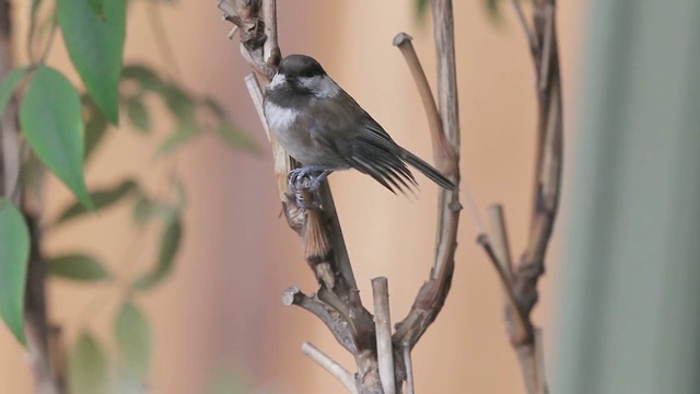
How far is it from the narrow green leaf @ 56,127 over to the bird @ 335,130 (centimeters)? Approx. 14.6 centimeters
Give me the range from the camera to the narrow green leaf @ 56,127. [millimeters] Approx. 601 millimeters
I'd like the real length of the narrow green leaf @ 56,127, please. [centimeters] Approx. 7.6 centimeters
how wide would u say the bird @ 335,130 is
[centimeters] Approx. 5.3 centimeters
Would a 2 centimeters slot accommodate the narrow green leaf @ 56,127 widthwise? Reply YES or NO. NO
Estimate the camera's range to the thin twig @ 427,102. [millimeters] Approx. 604 millimeters
